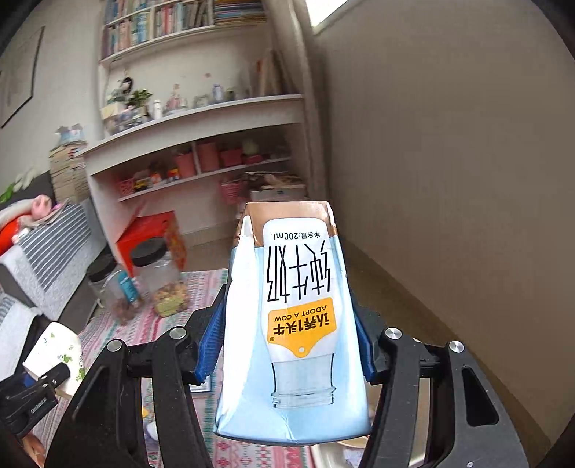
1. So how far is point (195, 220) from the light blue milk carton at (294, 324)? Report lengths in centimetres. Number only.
135.6
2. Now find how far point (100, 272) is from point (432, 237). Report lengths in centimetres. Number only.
85.2
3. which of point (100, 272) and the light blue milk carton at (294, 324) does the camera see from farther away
point (100, 272)
